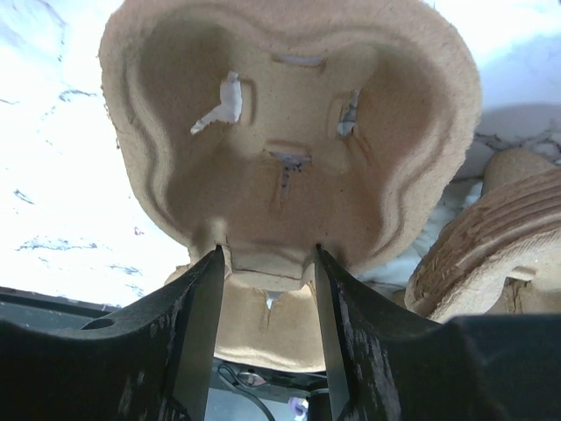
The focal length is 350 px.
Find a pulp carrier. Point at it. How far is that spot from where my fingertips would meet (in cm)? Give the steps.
Where the fingertips would meet: pixel (268, 258), depth: about 14.9 cm
Pulp carrier: pixel (290, 132), depth: about 14.3 cm
Forward = object depth - fingertip depth = 14.3 - 14.9 = -0.6 cm
Right of the fingertips: about 0.9 cm
Down from the fingertips: about -5.3 cm
Straight-line distance = sqrt(forward^2 + right^2 + down^2) = sqrt((-0.6)^2 + 0.9^2 + (-5.3)^2) = 5.4 cm
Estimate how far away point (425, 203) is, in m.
0.108
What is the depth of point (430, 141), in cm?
9.4
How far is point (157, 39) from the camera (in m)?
0.086
